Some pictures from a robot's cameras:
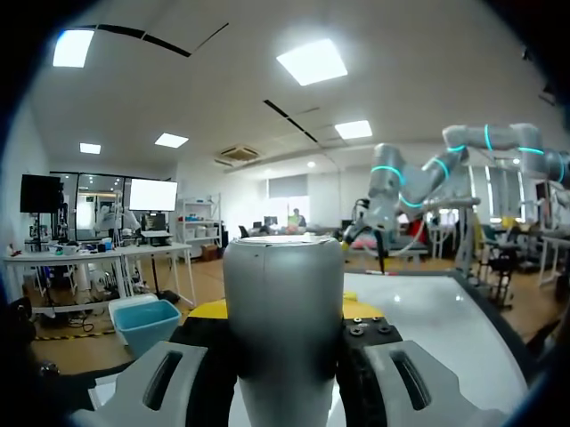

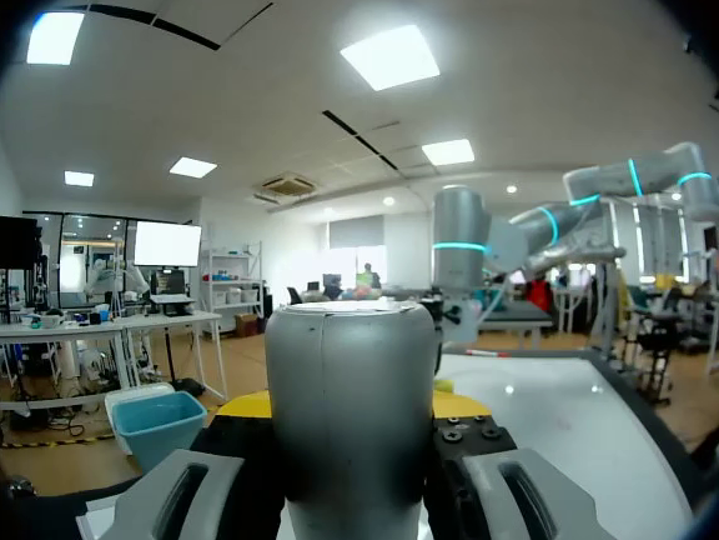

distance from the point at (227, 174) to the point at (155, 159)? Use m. 1.20 m
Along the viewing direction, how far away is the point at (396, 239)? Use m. 5.10 m
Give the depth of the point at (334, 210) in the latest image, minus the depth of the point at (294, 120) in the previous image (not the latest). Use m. 2.47 m
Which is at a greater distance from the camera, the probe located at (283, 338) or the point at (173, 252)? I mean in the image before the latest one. the point at (173, 252)
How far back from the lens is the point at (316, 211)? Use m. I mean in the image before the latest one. 5.02 m
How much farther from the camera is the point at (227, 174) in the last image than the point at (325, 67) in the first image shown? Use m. 1.99 m
